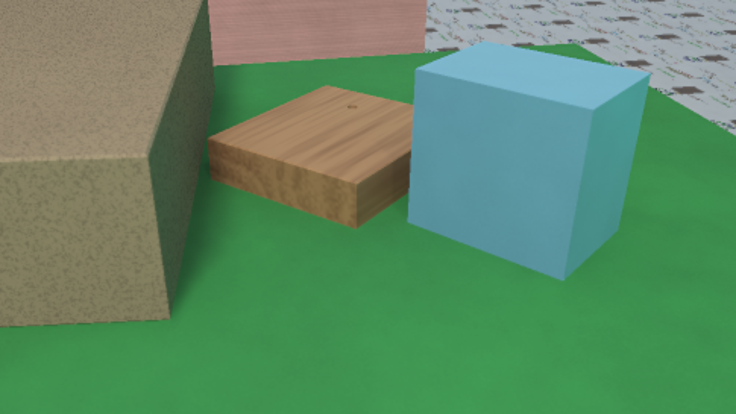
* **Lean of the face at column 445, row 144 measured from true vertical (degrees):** 0°
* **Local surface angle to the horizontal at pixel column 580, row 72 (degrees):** 0°
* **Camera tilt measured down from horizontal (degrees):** 27°
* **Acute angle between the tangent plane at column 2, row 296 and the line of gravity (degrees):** 0°
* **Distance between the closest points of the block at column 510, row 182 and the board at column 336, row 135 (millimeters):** 12 millimeters
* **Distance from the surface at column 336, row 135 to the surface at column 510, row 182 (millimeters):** 85 millimeters
